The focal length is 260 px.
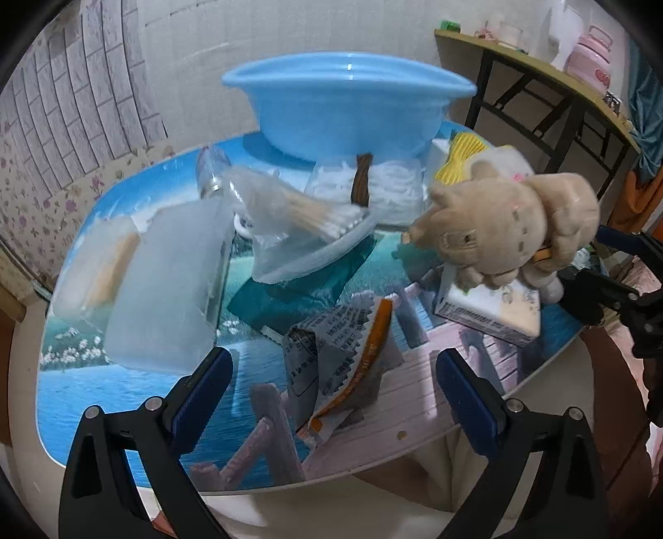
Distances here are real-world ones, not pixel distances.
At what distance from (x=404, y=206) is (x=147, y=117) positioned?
0.816m

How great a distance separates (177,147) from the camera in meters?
0.617

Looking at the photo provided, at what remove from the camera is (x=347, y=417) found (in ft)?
0.346

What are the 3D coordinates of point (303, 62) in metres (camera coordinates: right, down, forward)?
(-0.040, -0.292, 0.253)

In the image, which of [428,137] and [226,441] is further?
[428,137]

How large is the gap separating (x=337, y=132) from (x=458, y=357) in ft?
0.565

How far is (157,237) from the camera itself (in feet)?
0.427

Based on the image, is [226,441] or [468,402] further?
[226,441]

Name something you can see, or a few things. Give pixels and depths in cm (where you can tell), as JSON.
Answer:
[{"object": "light blue basin", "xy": [343, 103], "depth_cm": 14.5}, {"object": "tissue pack", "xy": [492, 307], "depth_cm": 11.3}, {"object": "frosted plastic box", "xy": [165, 282], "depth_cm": 11.2}, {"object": "glass jar", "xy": [211, 174]}]

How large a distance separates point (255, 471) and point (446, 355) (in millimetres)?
102

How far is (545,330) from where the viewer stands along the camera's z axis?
0.410 ft

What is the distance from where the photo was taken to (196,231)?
13.2 centimetres

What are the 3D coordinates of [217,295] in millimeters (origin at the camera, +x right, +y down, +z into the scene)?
(-69, 11, 140)

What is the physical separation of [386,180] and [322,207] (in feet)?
0.184

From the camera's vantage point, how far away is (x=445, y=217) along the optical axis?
0.316 ft

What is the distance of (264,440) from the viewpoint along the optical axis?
0.098 meters

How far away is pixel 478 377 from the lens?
77 millimetres

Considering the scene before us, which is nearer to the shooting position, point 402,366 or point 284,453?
point 284,453
